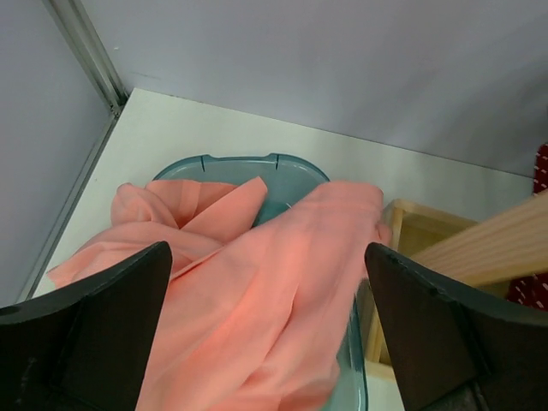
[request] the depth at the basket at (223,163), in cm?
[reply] Approx. 47.1 cm.
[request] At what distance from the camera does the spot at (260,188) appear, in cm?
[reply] Approx. 47.5 cm.
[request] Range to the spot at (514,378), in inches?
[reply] Approx. 2.4 in.
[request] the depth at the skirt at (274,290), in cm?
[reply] Approx. 37.5 cm.
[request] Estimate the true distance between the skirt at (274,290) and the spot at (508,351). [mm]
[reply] Approx. 323 mm.
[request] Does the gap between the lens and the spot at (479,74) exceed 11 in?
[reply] Yes.
